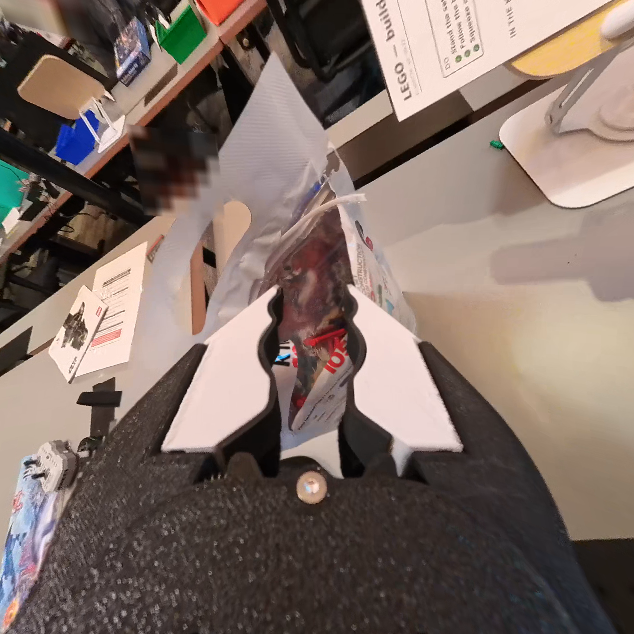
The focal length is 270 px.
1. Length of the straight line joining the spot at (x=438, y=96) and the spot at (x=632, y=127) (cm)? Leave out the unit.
25.9
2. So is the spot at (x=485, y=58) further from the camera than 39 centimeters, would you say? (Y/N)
N
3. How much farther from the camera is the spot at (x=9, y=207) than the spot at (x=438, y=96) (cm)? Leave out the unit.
175.7
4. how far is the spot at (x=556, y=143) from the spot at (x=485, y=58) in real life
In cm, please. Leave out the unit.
21.0
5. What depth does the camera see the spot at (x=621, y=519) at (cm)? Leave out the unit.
23.3
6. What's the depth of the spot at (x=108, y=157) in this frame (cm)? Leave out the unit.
147.7
